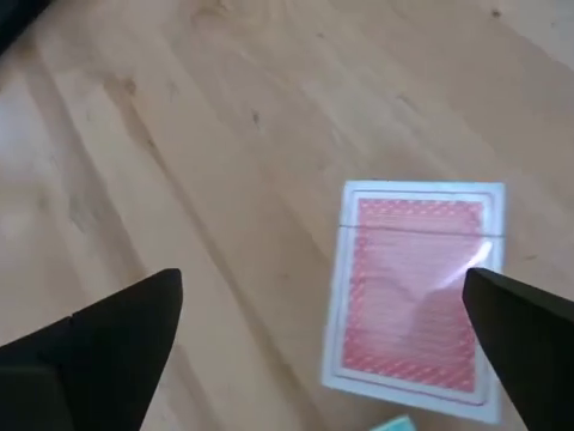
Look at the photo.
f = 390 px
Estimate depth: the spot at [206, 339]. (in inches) 8.2 inches
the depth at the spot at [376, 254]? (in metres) 0.168 metres
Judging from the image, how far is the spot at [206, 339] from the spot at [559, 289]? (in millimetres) 166 millimetres
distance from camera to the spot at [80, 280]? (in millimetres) 252 millimetres
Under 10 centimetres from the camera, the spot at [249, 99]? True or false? False
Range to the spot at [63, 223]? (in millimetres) 272 millimetres
